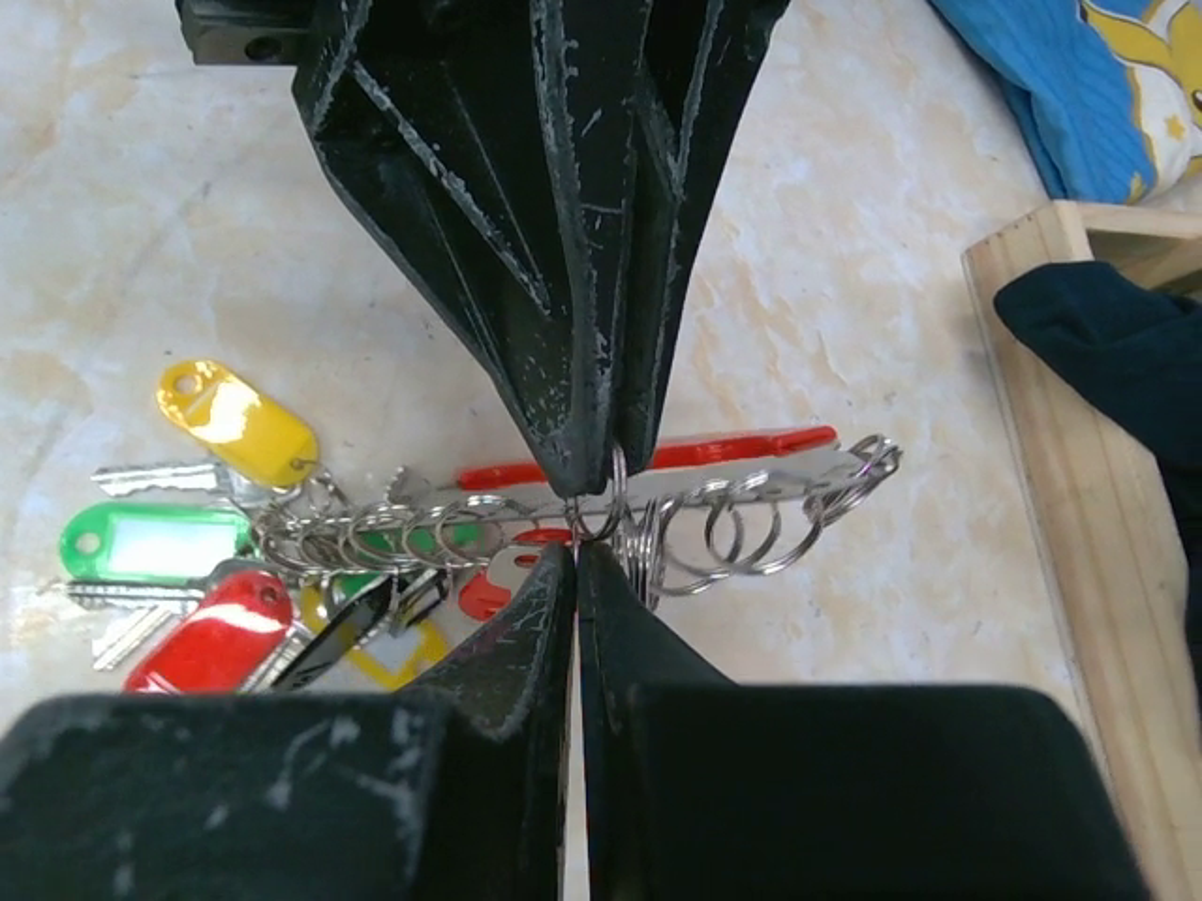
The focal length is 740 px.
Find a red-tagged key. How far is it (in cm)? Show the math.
Pixel: (239, 624)
Endpoints: (186, 619), (246, 679)
Size in pixels = √((246 − 186)² + (679 − 619)²) = 85 px
Real size ≈ 2.2 cm
Distance from the camera = focal length × real size ÷ size in pixels = 740 × 2.2 ÷ 85 = 19.2 cm
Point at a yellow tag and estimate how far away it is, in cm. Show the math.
Pixel: (239, 423)
Endpoints: (166, 373), (309, 473)
Size in pixels = √((309 − 166)² + (473 − 373)²) = 174 px
Real size ≈ 4.9 cm
Distance from the camera = focal length × real size ÷ size in pixels = 740 × 4.9 ÷ 174 = 20.8 cm
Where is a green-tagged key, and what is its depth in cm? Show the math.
Pixel: (115, 543)
Endpoints: (152, 582), (156, 505)
Size in pixels = √((156 − 152)² + (582 − 505)²) = 77 px
Real size ≈ 2.1 cm
Distance from the camera = focal length × real size ÷ size in pixels = 740 × 2.1 ÷ 77 = 20.2 cm
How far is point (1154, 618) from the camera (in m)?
0.295
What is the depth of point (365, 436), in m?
0.230
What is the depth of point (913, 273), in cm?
34.8
